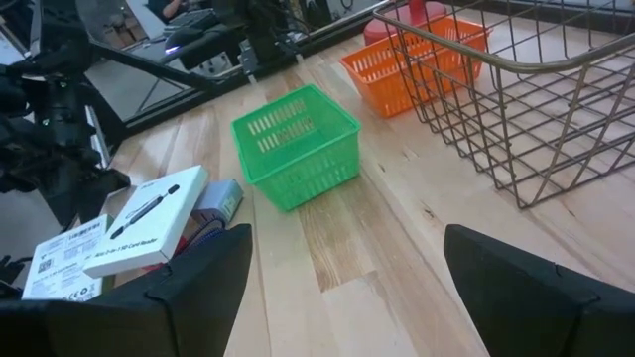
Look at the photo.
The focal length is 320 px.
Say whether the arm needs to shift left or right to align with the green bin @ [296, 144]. left
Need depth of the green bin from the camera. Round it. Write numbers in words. sixteen inches
